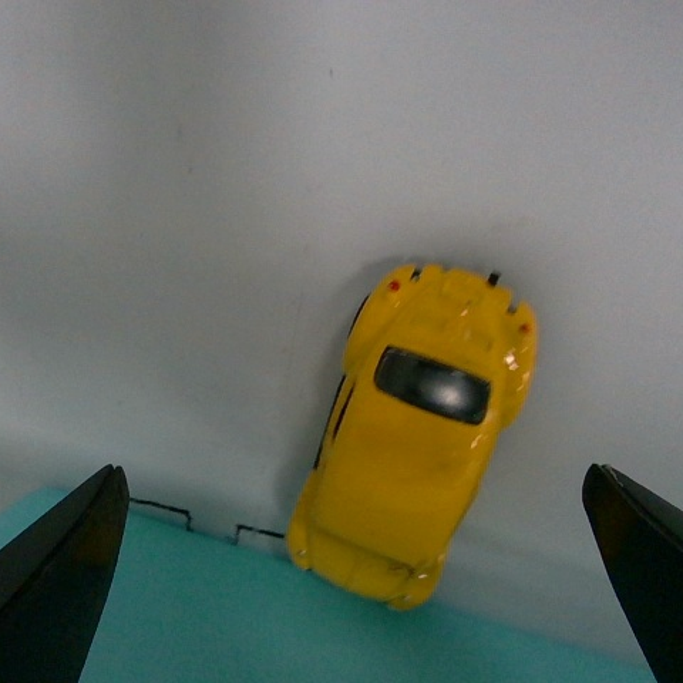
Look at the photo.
Q1. 2 inches of clearance, enough for the yellow beetle toy? Write 1 for yes and 0 for no.
A1. 1

